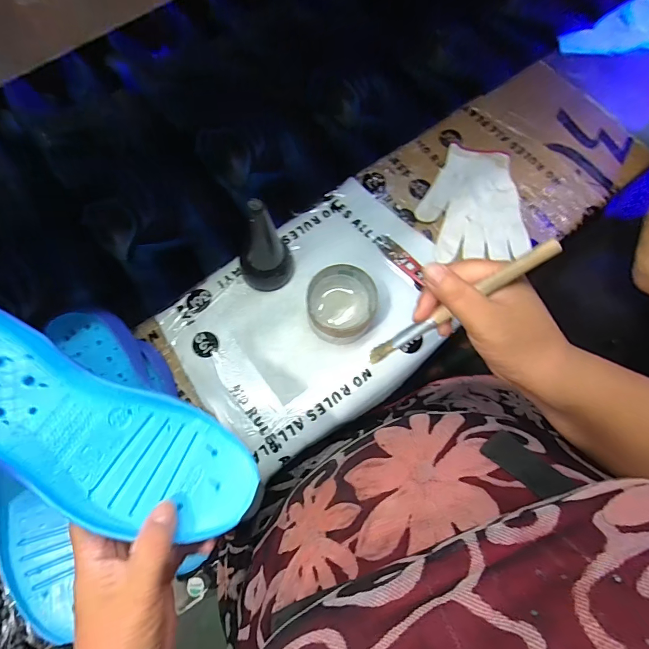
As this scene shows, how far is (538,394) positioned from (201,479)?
0.819 feet

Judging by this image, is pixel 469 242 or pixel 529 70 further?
pixel 529 70

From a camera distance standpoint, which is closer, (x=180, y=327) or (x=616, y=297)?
(x=180, y=327)

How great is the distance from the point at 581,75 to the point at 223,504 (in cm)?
85.7

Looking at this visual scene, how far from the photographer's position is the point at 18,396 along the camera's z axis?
0.255 metres

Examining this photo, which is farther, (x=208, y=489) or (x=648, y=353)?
(x=648, y=353)

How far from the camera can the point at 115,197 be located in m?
0.576

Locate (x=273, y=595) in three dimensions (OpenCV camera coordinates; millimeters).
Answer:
(-36, 195, 283)

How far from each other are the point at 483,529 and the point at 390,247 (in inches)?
14.97

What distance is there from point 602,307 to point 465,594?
2.012ft

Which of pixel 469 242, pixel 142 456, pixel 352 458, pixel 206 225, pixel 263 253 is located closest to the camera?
pixel 142 456

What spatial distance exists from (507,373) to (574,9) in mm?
838

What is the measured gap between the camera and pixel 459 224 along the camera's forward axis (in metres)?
0.534

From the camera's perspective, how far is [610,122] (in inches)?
23.27

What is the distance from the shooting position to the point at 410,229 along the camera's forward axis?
53.1 centimetres

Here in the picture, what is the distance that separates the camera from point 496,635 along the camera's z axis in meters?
0.159

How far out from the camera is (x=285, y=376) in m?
0.474

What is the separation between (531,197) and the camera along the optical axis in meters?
0.547

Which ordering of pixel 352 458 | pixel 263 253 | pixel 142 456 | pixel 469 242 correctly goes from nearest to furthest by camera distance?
pixel 142 456
pixel 352 458
pixel 263 253
pixel 469 242

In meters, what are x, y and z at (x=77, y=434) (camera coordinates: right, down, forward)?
(-0.166, 0.074, 0.266)

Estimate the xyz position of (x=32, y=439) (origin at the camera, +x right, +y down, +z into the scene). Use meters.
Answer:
(-0.185, 0.073, 0.250)

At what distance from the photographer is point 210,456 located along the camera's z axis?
0.298 meters

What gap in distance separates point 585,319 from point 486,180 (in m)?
0.312
